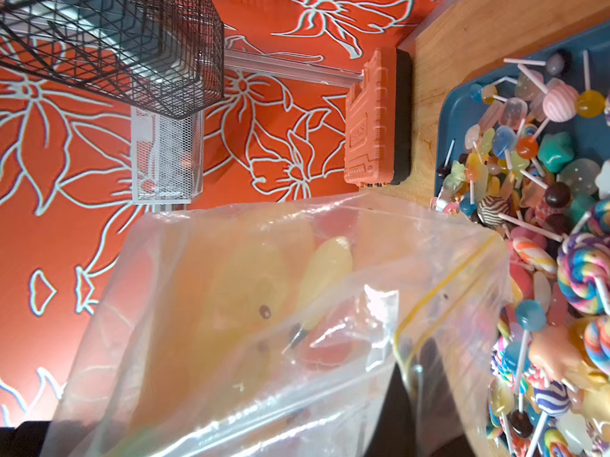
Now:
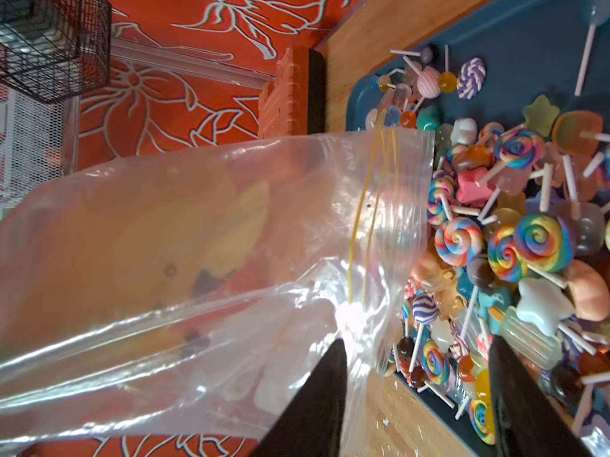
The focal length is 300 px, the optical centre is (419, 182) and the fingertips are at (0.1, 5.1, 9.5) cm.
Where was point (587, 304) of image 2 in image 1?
out of view
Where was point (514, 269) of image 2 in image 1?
out of view
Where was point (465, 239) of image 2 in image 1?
out of view
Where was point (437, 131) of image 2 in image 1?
[570, 168]
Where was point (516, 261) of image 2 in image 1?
out of view
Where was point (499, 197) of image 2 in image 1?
out of view
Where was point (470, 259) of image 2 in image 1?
out of view
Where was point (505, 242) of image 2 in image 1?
out of view
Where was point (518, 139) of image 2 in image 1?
out of view
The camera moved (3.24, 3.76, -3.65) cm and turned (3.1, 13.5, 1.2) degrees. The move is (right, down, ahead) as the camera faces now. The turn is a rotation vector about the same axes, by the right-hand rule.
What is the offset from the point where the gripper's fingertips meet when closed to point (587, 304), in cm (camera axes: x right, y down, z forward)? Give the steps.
Match in image 1: out of view, so can't triangulate
Estimated depth ≈ 12.5 cm
Right of the camera ≈ 7.0 cm
Down from the camera ≈ 4.7 cm
Offset = (right, down, depth) - fingertips = (7.0, 4.7, 12.5) - (0.1, 5.1, 9.5) = (6.9, -0.4, 3.0) cm
Would closing now pinch that exact spot? no
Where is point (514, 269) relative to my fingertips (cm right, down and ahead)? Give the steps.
Match in image 1: out of view, so can't triangulate
Estimated depth ≈ 14.7 cm
Right of the camera ≈ 4.7 cm
Down from the camera ≈ 4.0 cm
Offset = (right, down, depth) - fingertips = (4.7, 4.0, 14.7) - (0.1, 5.1, 9.5) = (4.6, -1.1, 5.2) cm
Would closing now pinch that exact spot? no
